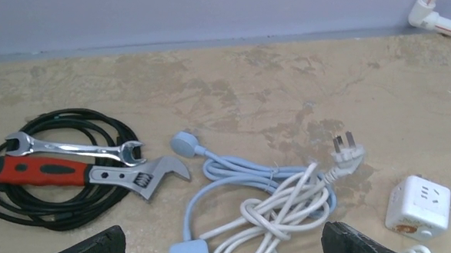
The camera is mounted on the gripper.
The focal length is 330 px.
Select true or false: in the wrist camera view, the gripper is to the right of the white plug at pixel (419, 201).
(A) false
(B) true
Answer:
(A)
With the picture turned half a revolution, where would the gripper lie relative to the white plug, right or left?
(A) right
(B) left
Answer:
(A)
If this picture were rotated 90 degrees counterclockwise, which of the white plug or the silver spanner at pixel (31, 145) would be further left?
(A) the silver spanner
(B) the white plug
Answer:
(A)
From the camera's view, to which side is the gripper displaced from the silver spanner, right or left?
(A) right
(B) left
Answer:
(A)
